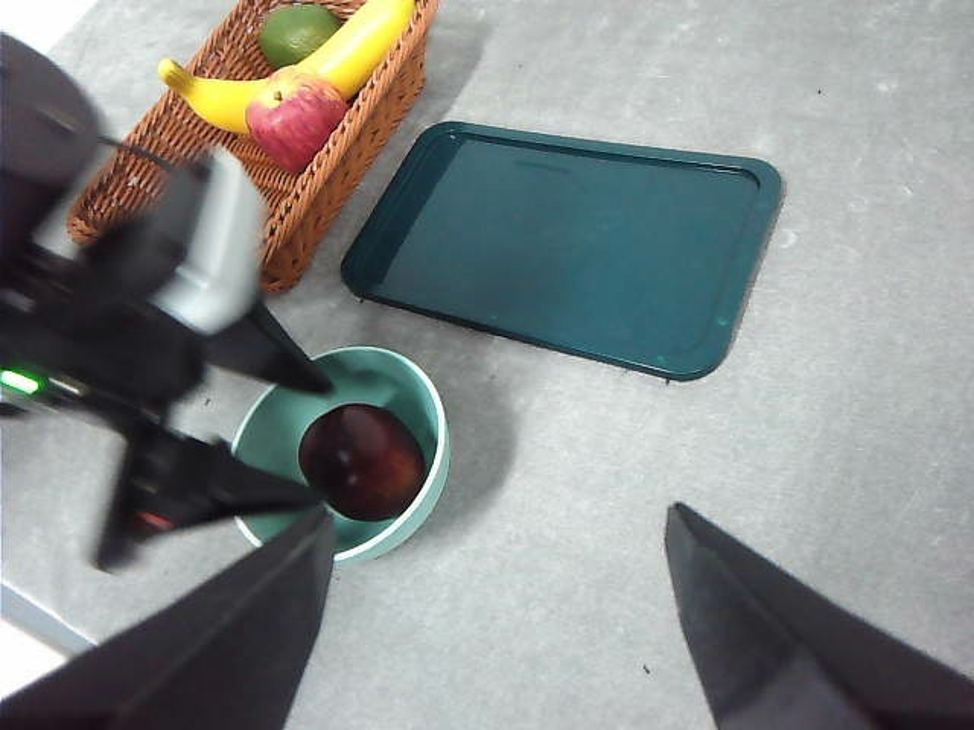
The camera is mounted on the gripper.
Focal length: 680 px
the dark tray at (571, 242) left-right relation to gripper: Right
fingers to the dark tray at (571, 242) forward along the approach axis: 0.343 m
